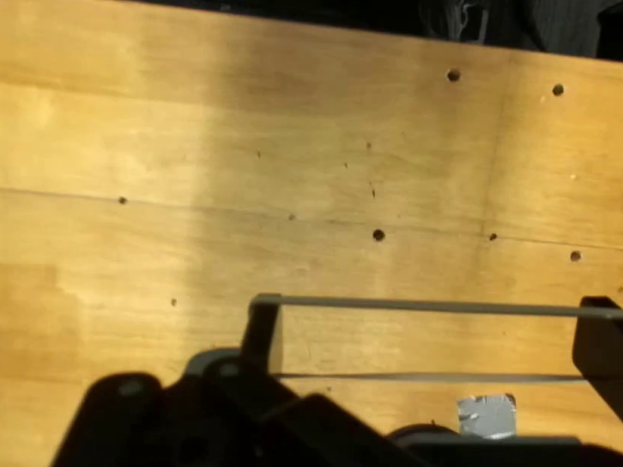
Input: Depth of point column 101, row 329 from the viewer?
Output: 443 mm
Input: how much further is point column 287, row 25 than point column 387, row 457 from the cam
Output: 323 mm
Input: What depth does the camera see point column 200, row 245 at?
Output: 433 mm
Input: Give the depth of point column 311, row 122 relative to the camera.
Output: 417 mm
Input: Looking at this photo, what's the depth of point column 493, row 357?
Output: 456 mm
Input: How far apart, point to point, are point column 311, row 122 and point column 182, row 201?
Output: 115 mm
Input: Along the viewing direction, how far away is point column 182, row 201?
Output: 426 mm
